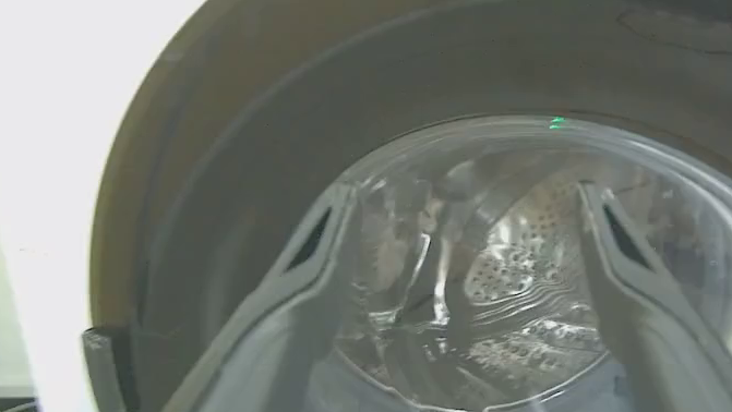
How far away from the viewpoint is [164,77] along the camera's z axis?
0.907 feet

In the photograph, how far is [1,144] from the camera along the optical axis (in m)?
0.32

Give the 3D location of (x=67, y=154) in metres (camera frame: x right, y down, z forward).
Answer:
(-0.160, -0.029, 0.321)

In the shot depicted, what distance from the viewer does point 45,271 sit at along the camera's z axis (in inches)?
13.59

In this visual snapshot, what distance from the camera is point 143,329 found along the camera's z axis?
1.051 feet

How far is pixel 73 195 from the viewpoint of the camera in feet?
1.08

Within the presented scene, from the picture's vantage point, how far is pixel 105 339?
1.042 feet

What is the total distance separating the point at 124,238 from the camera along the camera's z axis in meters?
0.31

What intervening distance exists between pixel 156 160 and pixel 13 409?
926 mm

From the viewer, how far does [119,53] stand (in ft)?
0.99

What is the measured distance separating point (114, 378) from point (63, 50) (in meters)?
0.18

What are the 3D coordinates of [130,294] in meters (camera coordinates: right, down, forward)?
(-0.123, 0.046, 0.315)

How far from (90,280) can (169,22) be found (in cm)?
14.4

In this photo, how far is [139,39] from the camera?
0.30 metres

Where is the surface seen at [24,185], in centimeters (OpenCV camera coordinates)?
(-18.5, -1.2, 32.9)
